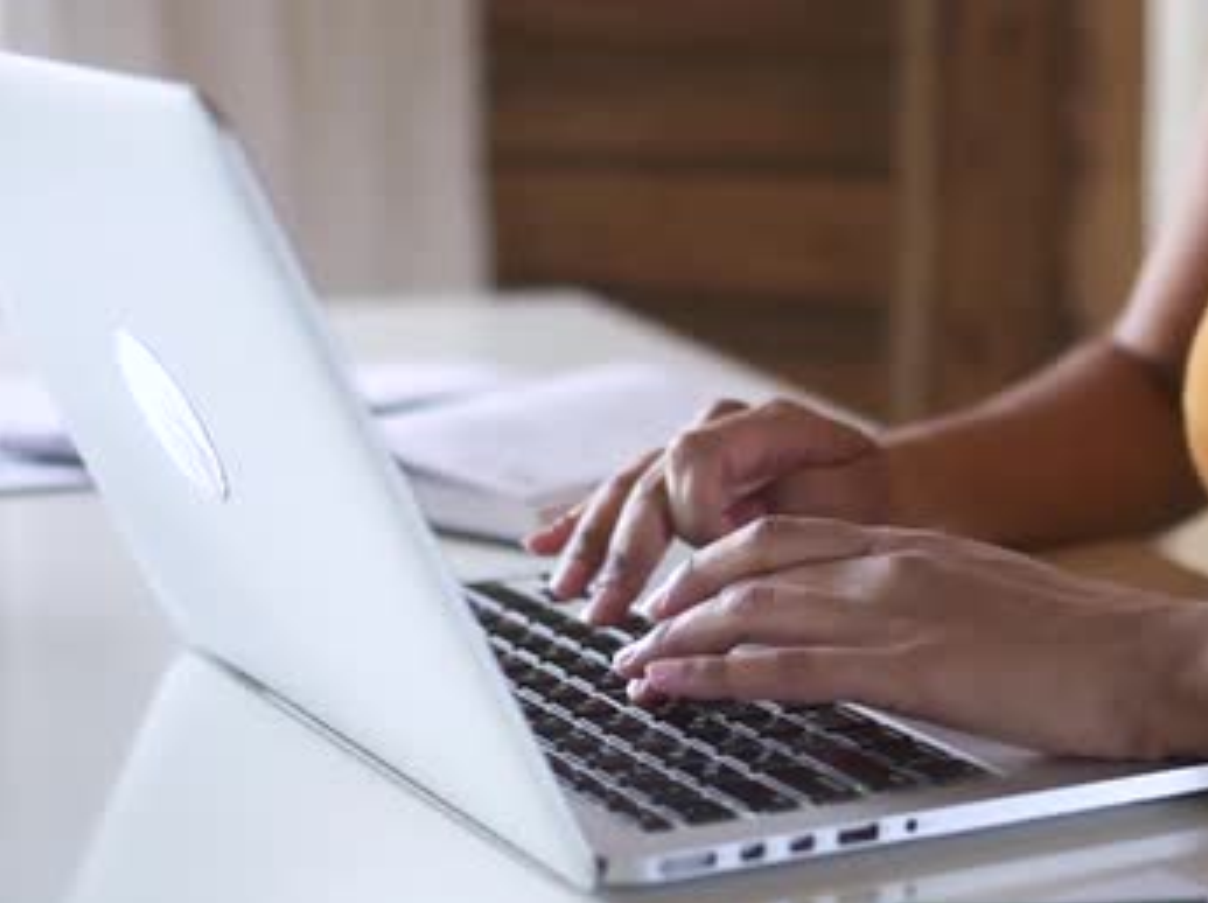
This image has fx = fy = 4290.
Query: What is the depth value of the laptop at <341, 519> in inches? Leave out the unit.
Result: 44.0
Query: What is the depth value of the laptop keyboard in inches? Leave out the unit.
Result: 47.6
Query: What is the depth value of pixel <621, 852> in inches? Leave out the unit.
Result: 44.4
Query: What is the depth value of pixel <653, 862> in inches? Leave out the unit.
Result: 44.4
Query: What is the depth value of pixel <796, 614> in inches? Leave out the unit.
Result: 48.0
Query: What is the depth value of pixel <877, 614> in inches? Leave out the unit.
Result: 47.8
